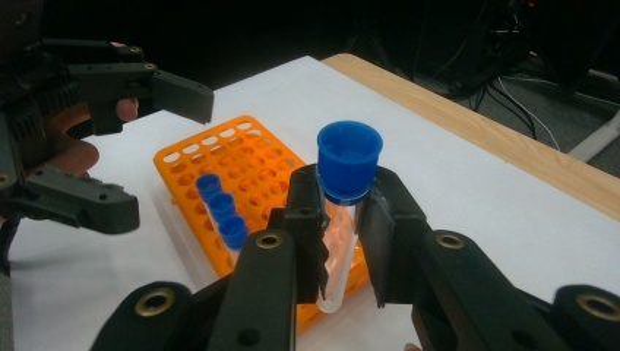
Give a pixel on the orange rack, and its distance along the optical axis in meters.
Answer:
[249,157], 0.334 meters

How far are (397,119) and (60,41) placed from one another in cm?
38.2

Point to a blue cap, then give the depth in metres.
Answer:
[350,161], 0.069 metres

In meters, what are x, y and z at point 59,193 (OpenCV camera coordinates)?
(-0.098, 0.007, 0.123)

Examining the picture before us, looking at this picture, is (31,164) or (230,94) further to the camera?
(230,94)

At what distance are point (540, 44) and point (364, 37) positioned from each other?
97.9cm

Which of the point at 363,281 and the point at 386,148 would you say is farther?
the point at 386,148

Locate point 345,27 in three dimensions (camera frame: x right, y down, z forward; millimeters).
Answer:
(177, -718, 1538)

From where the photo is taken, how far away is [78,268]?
30.5 centimetres

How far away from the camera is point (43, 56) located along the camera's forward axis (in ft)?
0.553

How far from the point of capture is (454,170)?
375 millimetres

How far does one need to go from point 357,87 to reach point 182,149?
11.90 inches

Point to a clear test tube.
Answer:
(338, 249)

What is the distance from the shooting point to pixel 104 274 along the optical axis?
0.982 feet

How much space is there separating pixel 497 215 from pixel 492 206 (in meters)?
0.012

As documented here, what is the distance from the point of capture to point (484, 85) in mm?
1656

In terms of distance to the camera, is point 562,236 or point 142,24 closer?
point 562,236

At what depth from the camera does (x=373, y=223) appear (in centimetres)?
8.3

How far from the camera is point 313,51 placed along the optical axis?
144.4cm

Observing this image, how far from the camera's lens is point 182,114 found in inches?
8.47
